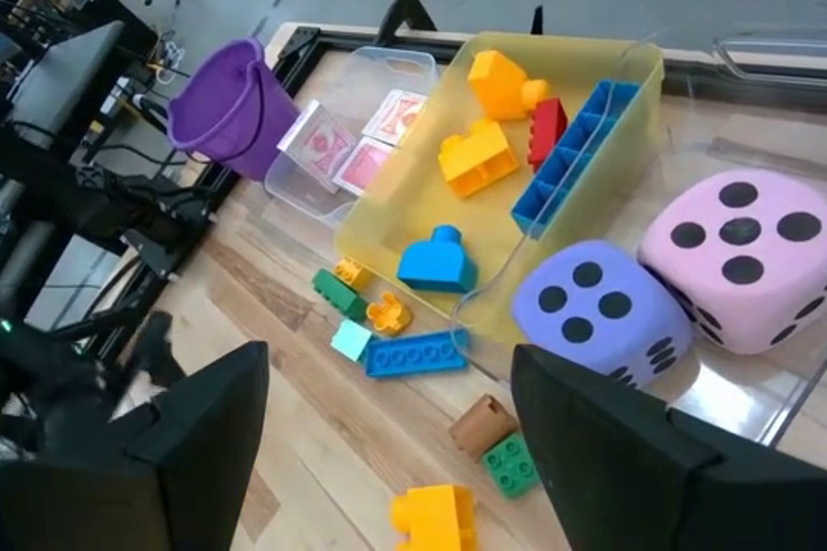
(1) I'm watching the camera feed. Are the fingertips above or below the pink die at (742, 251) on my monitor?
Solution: The fingertips appear below the pink die at (742, 251) in the picture.
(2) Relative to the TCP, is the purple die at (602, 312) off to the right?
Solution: yes
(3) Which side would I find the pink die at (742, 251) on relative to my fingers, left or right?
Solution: Looks like right.
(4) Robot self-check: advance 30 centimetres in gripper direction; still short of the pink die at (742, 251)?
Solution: no
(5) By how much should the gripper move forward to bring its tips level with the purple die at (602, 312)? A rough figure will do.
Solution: The purple die at (602, 312): 17 centimetres.
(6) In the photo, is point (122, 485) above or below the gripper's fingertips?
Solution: In the photo, point (122, 485) is below the gripper's fingertips.
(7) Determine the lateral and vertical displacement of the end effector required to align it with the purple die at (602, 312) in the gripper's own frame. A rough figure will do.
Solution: Move 14 centimetres to the right and 7 centimetres down.
